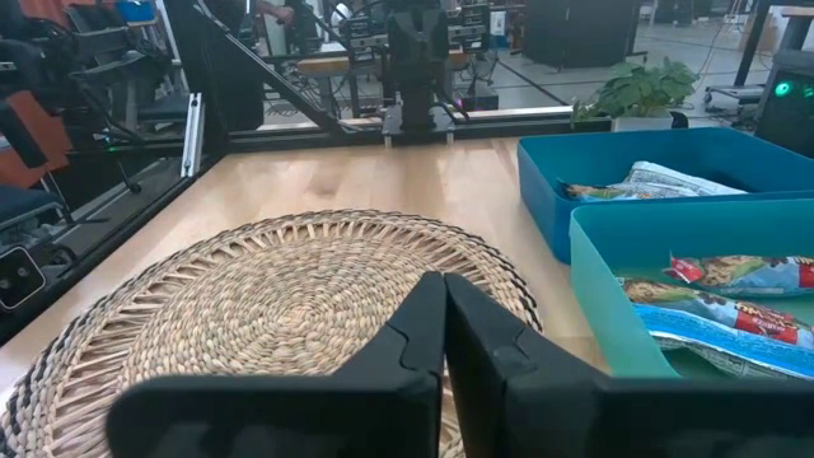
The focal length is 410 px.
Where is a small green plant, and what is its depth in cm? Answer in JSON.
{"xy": [645, 89], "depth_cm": 51.9}
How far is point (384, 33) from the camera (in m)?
0.529
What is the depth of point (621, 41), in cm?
471.9
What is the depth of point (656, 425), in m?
0.036
